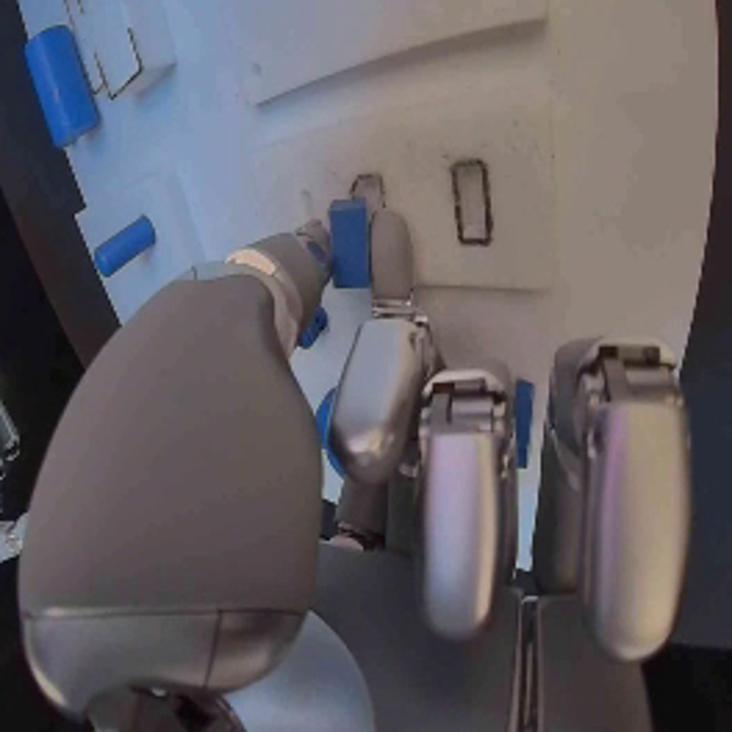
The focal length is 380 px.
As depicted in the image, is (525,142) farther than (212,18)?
No

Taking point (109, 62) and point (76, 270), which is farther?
point (76, 270)

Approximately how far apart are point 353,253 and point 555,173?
72 mm

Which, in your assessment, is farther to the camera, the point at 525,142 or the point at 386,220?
the point at 386,220

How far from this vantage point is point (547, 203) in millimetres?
110

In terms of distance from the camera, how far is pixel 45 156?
25.6cm

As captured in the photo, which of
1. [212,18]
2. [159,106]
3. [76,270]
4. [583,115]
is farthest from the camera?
[76,270]

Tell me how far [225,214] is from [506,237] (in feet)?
0.456

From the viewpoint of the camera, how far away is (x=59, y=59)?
0.492ft

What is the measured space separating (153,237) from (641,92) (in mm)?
240

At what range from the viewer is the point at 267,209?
0.526 feet

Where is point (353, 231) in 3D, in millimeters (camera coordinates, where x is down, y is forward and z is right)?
(-38, 130, -4)

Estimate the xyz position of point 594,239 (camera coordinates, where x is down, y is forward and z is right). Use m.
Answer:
(-0.032, 0.112, 0.077)

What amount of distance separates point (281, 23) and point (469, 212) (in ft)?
0.282

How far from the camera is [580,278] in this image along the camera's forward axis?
4.79 inches

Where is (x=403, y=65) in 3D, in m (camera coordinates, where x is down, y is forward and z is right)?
(-0.079, 0.110, 0.014)

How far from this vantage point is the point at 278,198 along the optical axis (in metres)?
0.154

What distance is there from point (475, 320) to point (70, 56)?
0.858 ft

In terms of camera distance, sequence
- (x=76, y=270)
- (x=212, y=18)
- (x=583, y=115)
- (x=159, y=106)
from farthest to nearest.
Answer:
(x=76, y=270) > (x=159, y=106) > (x=212, y=18) > (x=583, y=115)

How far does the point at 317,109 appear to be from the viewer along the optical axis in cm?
13.1

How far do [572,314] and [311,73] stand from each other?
117 mm

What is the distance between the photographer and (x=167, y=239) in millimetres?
201

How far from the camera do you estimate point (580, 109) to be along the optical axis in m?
0.094
